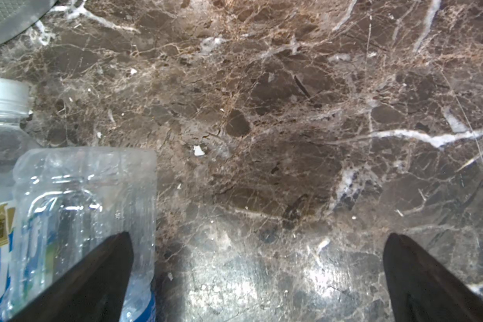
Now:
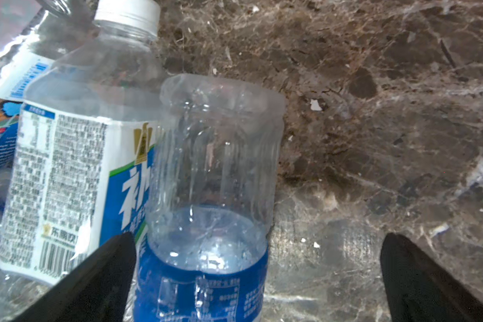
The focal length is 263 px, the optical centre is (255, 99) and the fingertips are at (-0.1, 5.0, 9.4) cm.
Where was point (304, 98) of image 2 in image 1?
[187, 145]
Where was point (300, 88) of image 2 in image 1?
[183, 137]
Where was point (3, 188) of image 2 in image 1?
out of view
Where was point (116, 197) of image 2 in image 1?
out of view
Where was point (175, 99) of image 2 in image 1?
[22, 176]
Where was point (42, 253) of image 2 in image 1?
out of view
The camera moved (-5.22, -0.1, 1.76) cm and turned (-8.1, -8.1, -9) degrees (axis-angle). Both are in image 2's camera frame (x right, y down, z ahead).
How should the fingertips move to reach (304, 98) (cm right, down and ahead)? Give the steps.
Same point in image 1: (187, 145)
Lens distortion: small
Corrected for the turn = (187, 145) rotated by (8.1, 8.1, 9) degrees = (223, 99)
Parallax in x = 223 - 304 = -81 px
Pixels from centre = 223 - 255 = -32 px
Depth = (focal length * move right - pixels from centre * move ahead) / parallax = (263 * (-5.22) - (-32) * 1.76) / (-81) = (-1372.86 - (-56.32)) / (-81) = -1316.54 / (-81) = 16.3 cm
Right of the camera = (x - centre x) * depth / focal length = (304 - 255) * 16.3 / 263 = 3.0 cm
Down from the camera = (y - centre y) * depth / focal length = (98 - 99) * 16.3 / 263 = -0.1 cm
From the fingertips = (right, down, depth) - fingertips = (3.0, -0.1, 16.3) - (-0.1, 5.0, 9.4) = (3.1, -5.1, 6.9) cm
Would the fingertips close on that exact spot? no
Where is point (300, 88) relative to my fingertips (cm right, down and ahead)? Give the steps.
Same point in image 1: (183, 137)
Lens distortion: small
Corrected for the turn = (183, 137) rotated by (8.1, 8.1, 9) degrees = (220, 91)
Parallax in x = 220 - 300 = -80 px
Pixels from centre = 220 - 255 = -35 px
Depth = (focal length * move right - pixels from centre * move ahead) / parallax = (263 * (-5.22) - (-35) * 1.76) / (-80) = (-1372.86 - (-61.6)) / (-80) = -1311.26 / (-80) = 16.4 cm
Right of the camera = (x - centre x) * depth / focal length = (300 - 255) * 16.4 / 263 = 2.8 cm
Down from the camera = (y - centre y) * depth / focal length = (88 - 99) * 16.4 / 263 = -0.7 cm
From the fingertips = (right, down, depth) - fingertips = (2.8, -0.7, 16.4) - (-0.1, 5.0, 9.4) = (2.9, -5.7, 7.0) cm
Would the fingertips close on that exact spot? no
